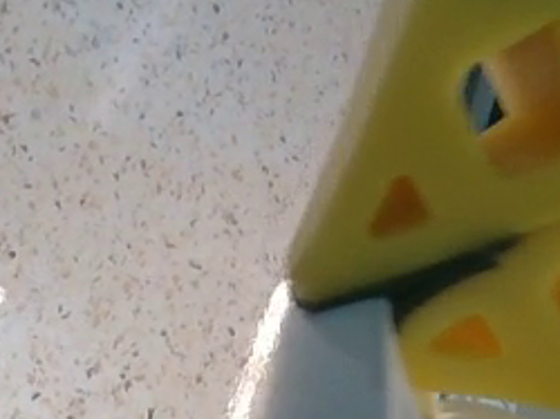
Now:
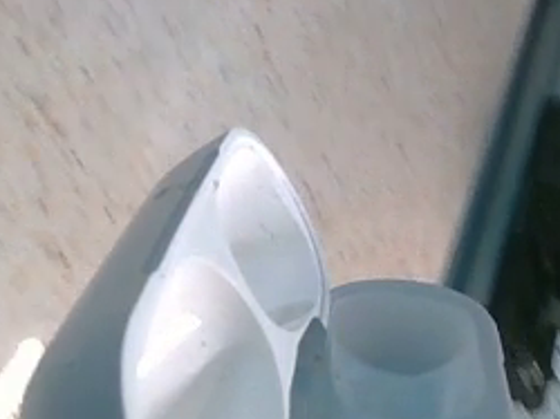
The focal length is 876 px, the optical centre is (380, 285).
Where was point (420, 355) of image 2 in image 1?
moved
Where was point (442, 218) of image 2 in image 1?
hidden
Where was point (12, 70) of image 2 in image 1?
out of view
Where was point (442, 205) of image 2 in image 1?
hidden
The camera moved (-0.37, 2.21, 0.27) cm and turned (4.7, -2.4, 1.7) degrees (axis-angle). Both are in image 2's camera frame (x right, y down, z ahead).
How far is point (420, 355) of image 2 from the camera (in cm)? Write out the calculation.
Match in image 1: it moved, so can't triangulate
Estimated depth ≈ 9.7 cm
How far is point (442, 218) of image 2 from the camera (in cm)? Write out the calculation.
Match in image 1: hidden, so can't triangulate
Estimated depth ≈ 42.9 cm
